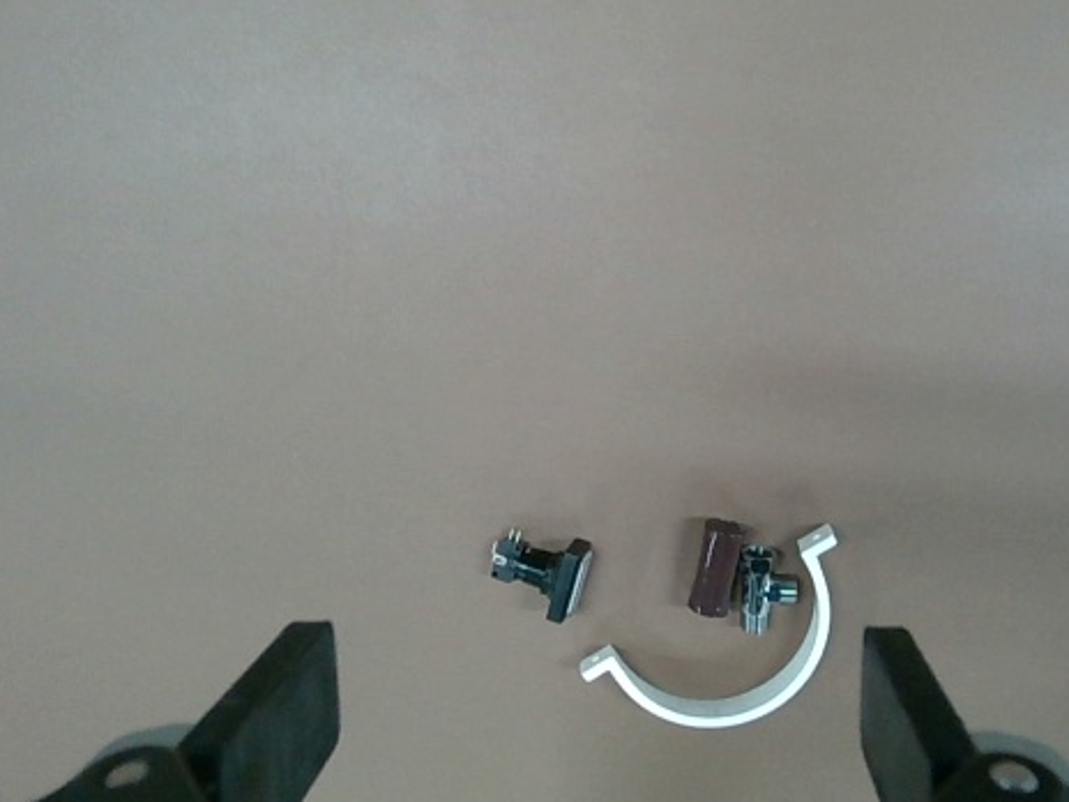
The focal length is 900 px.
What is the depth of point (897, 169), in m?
0.60
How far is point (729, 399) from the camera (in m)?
0.61
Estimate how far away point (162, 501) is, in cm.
61.6
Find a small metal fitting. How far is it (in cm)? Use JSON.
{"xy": [768, 588], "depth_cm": 61.1}
